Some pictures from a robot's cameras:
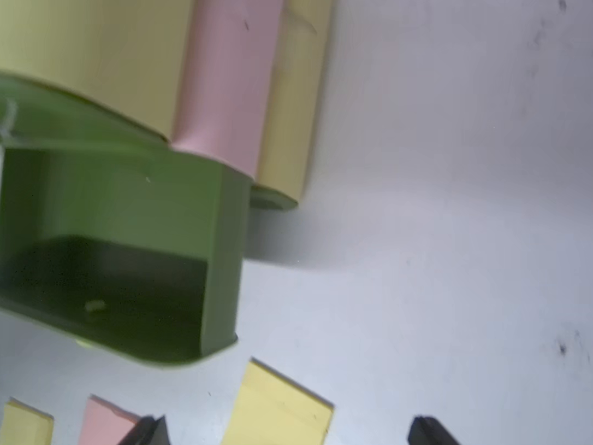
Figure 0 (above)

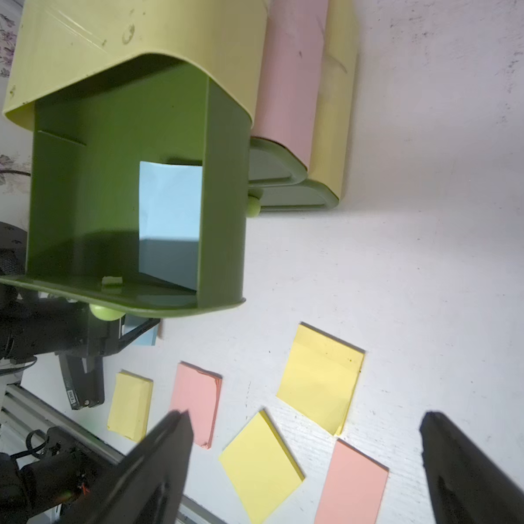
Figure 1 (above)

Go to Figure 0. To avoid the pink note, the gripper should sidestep right.
